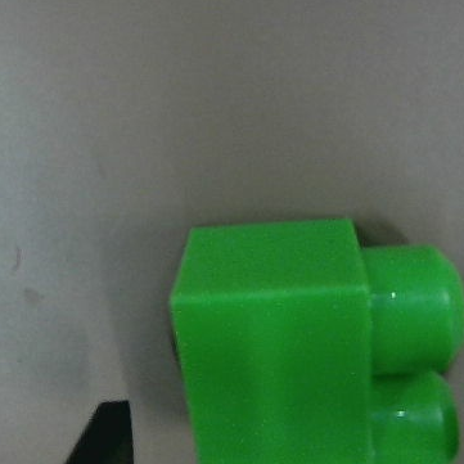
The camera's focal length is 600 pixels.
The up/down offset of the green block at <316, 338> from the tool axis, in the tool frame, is 35 millimeters up.
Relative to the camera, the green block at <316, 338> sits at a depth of 115 millimeters.
